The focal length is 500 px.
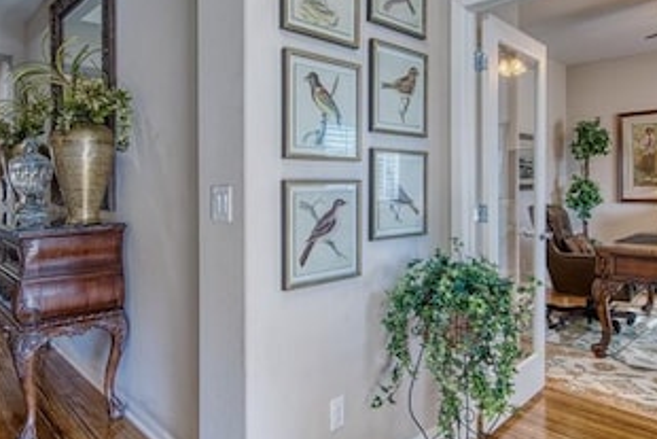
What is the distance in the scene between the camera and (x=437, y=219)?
2.37m

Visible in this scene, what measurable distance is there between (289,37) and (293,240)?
0.71 metres

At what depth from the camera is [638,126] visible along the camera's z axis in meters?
5.59

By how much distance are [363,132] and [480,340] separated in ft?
2.96

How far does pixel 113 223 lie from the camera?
259 centimetres

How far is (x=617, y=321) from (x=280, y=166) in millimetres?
3655

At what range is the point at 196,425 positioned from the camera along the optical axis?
2192 millimetres

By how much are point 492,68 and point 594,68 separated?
14.4ft

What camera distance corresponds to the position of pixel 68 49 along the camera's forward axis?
10.4ft

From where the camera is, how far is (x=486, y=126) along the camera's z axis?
2388 millimetres

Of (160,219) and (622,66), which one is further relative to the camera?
(622,66)

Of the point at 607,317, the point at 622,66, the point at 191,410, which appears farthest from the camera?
the point at 622,66

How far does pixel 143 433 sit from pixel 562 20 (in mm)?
4499

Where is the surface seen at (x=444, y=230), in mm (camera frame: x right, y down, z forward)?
(555, 37, 2404)

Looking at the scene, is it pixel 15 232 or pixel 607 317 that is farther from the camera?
pixel 607 317

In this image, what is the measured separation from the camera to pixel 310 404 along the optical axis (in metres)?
1.88

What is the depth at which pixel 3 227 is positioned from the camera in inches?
97.3

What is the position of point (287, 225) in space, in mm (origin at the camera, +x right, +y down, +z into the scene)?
(-143, 12, 1721)

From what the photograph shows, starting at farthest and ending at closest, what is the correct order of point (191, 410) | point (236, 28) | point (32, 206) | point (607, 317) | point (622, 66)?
1. point (622, 66)
2. point (607, 317)
3. point (32, 206)
4. point (191, 410)
5. point (236, 28)

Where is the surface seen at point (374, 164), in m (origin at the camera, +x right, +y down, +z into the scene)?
(0.19, -0.24, 2.04)

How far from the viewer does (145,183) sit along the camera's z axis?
8.04 feet

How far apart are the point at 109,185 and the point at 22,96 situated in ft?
2.47

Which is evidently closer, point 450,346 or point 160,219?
point 450,346
